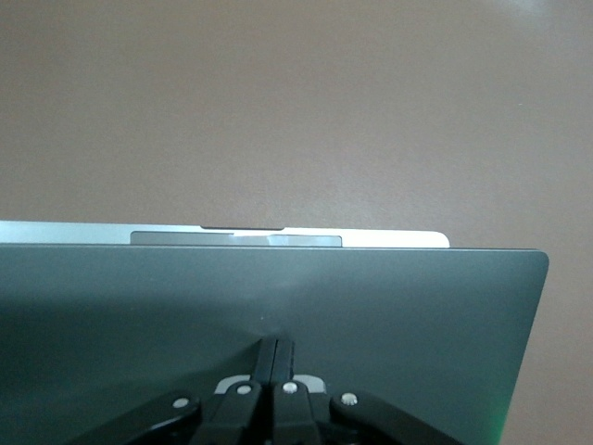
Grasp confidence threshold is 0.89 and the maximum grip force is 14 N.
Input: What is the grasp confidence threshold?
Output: The grasp confidence threshold is 0.89.
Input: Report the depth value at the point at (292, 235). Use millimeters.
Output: 244
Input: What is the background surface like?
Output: It is a plain, smooth brown surface.
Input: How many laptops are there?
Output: Just one.
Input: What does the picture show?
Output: A grey laptop, slightly open, lies on a plain brown surface with black gripper fingers at the bottom edge of the view.
